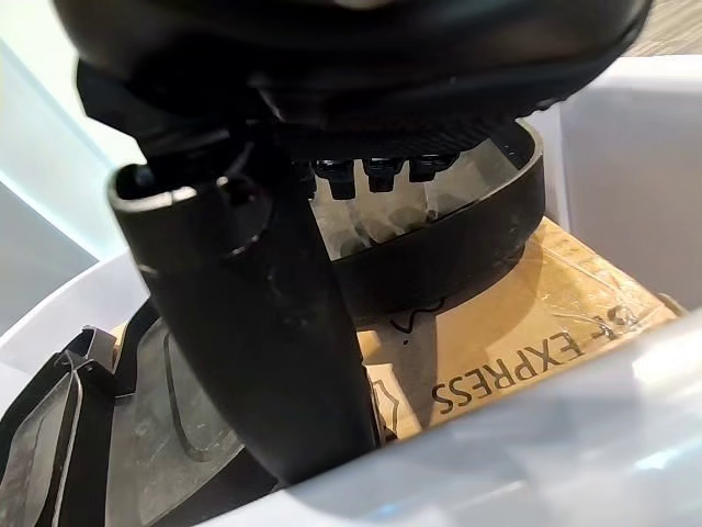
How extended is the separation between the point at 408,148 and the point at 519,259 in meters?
0.12

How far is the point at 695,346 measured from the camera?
0.07 m

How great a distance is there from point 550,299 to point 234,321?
0.13m

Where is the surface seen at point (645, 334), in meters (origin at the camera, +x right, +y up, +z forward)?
(0.072, -0.015, 0.080)

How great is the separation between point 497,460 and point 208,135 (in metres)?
0.08

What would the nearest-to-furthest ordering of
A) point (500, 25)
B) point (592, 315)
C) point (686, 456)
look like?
point (500, 25) < point (686, 456) < point (592, 315)

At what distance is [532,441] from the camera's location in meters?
0.07

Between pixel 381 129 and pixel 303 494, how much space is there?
0.277 feet

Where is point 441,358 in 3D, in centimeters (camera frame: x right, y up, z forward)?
(3.7, -3.4, 13.3)

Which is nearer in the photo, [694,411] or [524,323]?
[694,411]

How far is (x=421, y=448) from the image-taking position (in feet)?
0.25

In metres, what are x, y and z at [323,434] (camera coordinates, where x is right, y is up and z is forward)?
(-0.006, -0.038, 0.079)

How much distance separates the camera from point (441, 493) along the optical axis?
7.0cm

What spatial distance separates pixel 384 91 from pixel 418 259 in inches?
4.00

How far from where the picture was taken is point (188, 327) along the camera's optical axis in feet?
0.20

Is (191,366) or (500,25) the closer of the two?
(500,25)

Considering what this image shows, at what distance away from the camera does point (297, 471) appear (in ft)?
0.28

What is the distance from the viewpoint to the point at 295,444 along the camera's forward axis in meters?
0.08

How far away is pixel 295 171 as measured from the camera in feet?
0.20

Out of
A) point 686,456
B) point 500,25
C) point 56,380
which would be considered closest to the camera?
point 500,25

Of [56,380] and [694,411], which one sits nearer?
[694,411]

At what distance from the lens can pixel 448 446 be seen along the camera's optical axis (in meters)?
0.07

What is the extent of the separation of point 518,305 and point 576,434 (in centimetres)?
8.0
